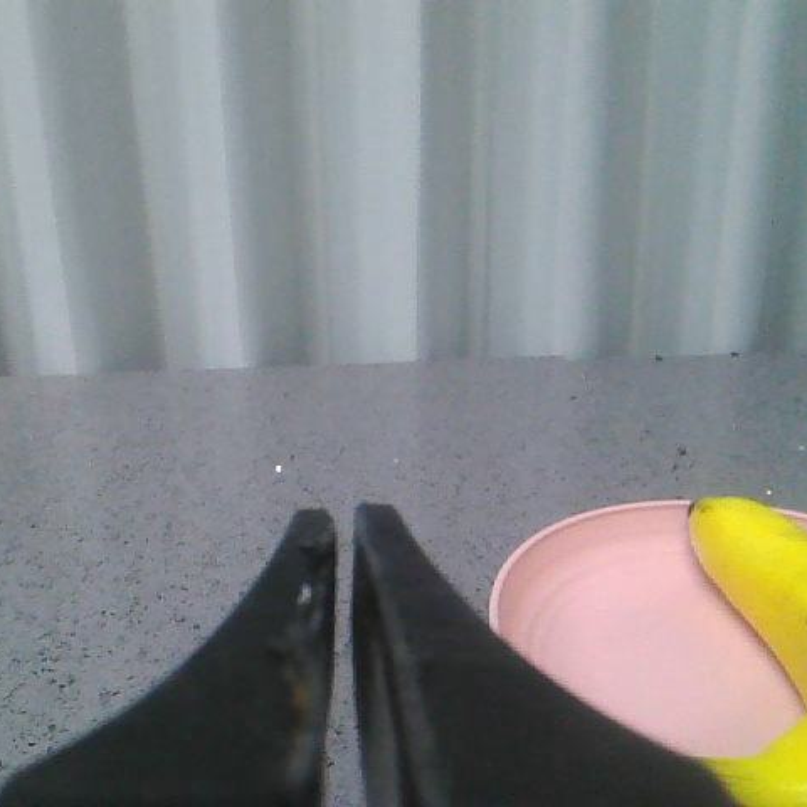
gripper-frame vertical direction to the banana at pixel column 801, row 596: Down.
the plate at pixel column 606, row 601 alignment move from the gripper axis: 12 cm right, 15 cm down.
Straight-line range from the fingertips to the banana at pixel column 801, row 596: 26 cm.
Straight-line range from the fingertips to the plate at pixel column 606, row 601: 29 cm.
